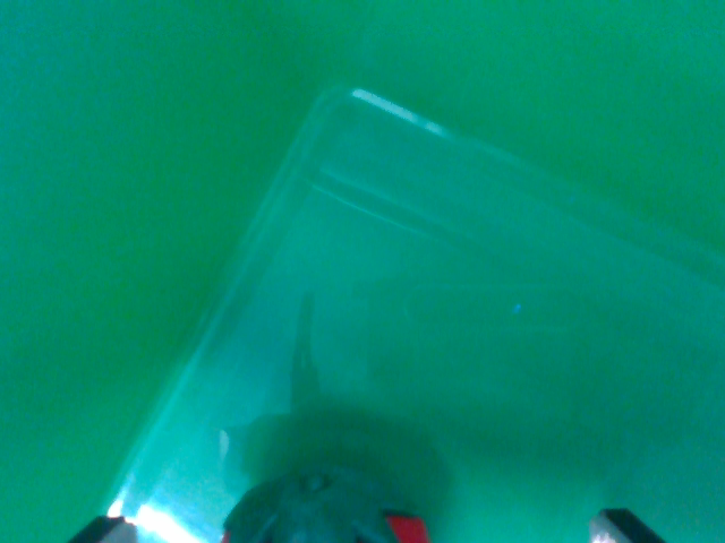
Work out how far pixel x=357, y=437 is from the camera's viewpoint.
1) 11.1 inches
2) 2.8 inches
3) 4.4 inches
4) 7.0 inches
4)
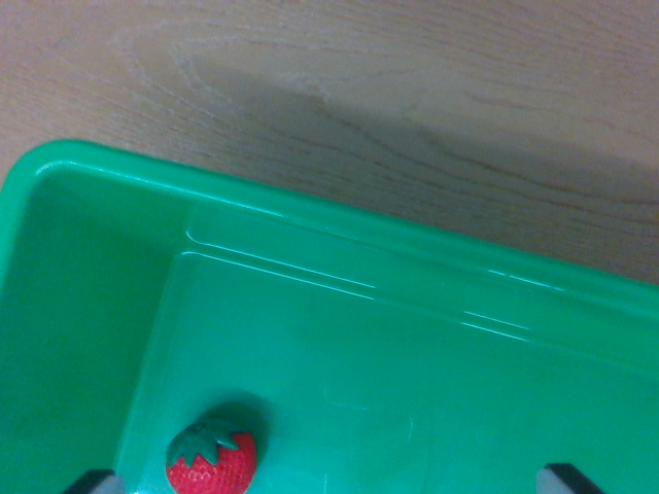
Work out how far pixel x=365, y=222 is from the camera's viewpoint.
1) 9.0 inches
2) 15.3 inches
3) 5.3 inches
1)
